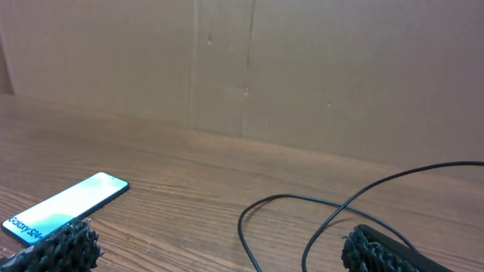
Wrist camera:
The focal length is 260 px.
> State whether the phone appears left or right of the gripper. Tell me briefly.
Looks like left.
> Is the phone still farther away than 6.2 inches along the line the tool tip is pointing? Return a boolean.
true
